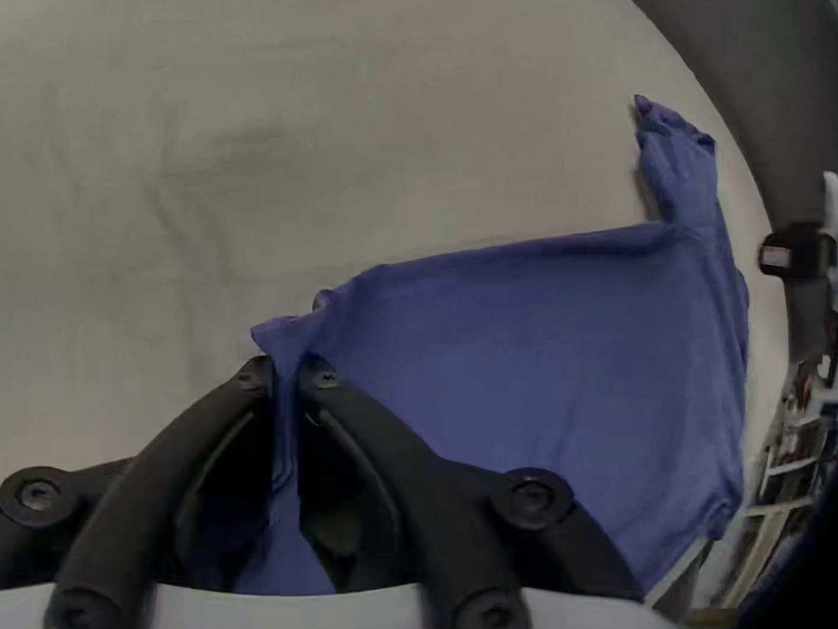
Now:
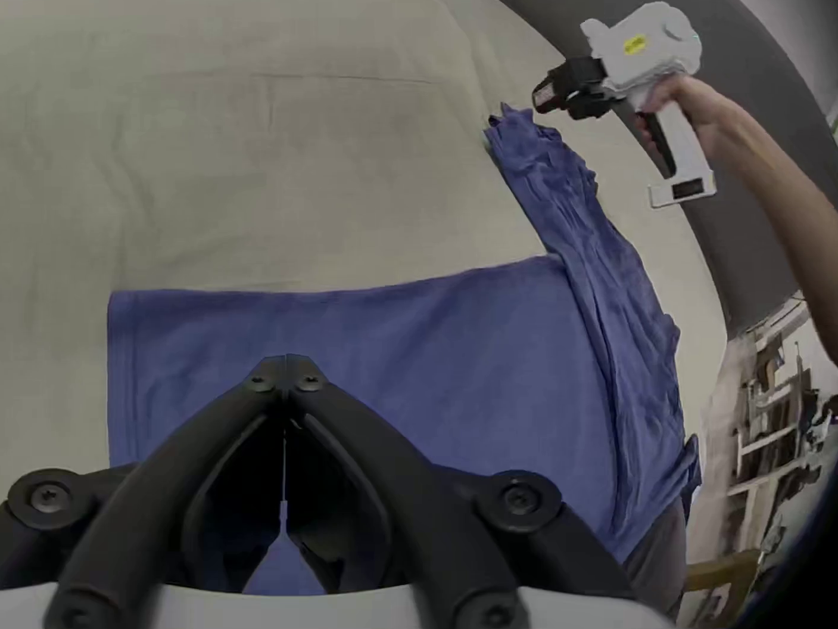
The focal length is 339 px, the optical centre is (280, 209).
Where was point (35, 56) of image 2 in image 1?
[65, 33]
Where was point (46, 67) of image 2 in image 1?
[78, 45]
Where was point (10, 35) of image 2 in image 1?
[38, 11]
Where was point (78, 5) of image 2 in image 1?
out of view
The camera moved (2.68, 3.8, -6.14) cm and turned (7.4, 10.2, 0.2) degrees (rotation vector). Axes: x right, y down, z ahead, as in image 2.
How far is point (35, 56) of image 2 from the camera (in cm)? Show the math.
Same point in image 1: (65, 33)
Lens distortion: too large to triangulate
Depth ≈ 31.3 cm
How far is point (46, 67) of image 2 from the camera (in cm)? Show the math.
Same point in image 1: (78, 45)
Lens distortion: too large to triangulate
Depth ≈ 30.3 cm
